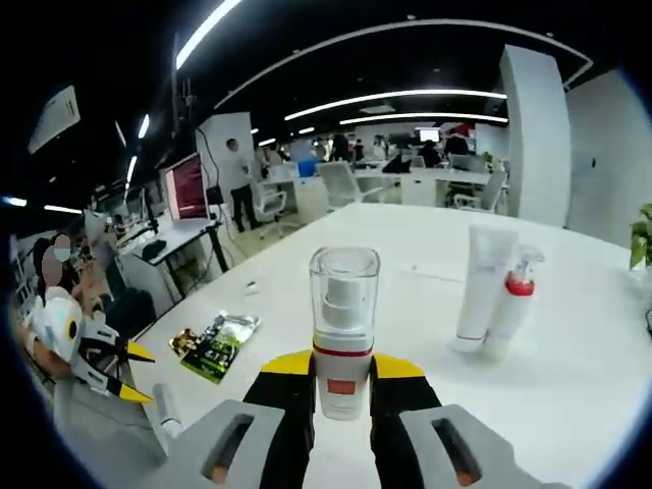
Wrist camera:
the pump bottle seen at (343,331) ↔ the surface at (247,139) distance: 506 centimeters.
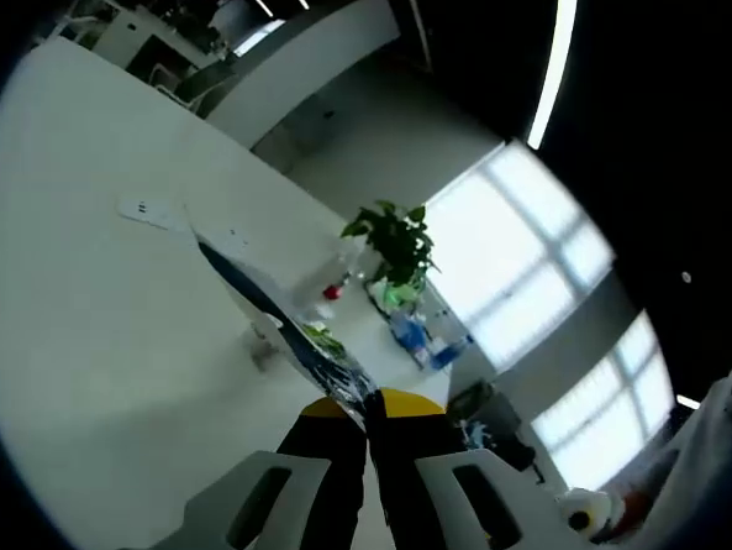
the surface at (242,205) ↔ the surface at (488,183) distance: 241 centimeters.
